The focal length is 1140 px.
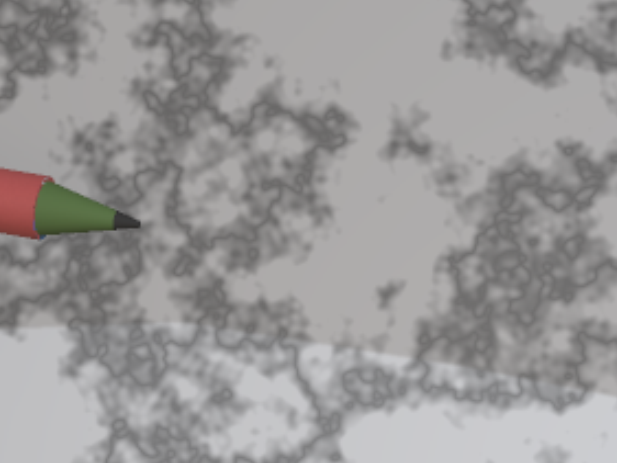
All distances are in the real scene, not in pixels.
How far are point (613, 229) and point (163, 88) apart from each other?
0.102 meters

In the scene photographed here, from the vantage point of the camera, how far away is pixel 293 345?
0.242 metres

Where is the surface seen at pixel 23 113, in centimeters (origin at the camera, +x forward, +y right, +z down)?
(25.4, -6.4, -2.6)

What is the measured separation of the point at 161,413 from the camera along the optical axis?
9.53 inches

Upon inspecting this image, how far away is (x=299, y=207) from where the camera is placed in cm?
24.6

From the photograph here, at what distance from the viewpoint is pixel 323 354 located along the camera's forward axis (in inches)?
9.50

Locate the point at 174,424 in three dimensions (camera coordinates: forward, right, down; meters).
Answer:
(0.242, -0.029, 0.041)

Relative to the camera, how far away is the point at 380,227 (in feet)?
0.802

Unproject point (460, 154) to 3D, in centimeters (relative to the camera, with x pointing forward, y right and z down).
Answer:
(24.6, 3.2, -1.6)

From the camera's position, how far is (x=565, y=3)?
0.816ft

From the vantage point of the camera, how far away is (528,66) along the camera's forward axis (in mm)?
247

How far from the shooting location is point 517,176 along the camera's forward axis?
244mm

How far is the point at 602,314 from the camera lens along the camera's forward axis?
238mm

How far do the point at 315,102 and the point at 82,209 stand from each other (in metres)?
0.055
